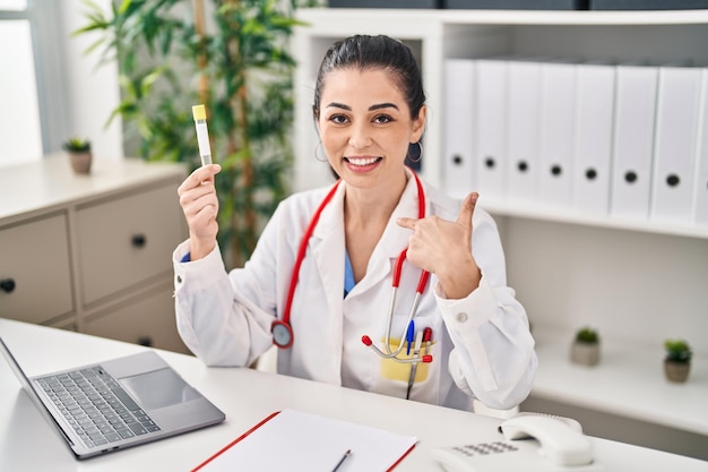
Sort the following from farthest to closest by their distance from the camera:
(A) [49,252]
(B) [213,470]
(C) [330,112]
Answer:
(A) [49,252], (C) [330,112], (B) [213,470]

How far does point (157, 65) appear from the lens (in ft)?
9.32

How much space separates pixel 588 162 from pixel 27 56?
177cm

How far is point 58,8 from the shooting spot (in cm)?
268

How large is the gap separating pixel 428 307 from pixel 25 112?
1741mm

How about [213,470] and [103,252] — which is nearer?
[213,470]

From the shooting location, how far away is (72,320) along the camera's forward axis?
2.08 meters

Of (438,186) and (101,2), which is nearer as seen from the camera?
(438,186)

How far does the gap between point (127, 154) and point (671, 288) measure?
1774 millimetres

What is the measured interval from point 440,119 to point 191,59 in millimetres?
899

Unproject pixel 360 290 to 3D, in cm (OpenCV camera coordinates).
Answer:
(1, 10, 156)

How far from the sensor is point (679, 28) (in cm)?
209

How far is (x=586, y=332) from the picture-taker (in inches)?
86.7

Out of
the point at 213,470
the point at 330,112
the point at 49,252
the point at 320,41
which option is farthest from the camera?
the point at 320,41

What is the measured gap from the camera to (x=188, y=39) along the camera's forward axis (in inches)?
97.3

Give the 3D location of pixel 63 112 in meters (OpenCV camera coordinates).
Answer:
(-0.97, -0.41, 2.77)

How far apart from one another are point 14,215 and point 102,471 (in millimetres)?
920

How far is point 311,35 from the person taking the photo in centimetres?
231

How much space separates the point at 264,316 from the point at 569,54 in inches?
46.6

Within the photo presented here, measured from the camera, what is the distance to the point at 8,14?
99.6 inches

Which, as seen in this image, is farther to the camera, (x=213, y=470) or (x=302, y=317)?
(x=302, y=317)

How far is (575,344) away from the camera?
220cm

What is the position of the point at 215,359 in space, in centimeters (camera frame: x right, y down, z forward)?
(-25, 23, 151)
